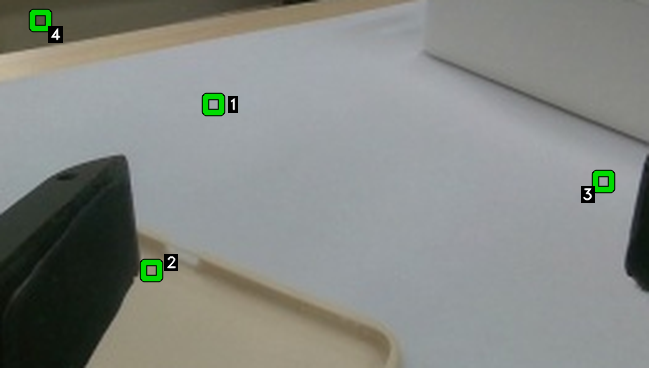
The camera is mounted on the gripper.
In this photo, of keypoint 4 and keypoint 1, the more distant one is keypoint 4.
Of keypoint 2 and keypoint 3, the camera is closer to keypoint 2.
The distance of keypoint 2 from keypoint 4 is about 1.391 m.
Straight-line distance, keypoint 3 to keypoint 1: 0.247 m.
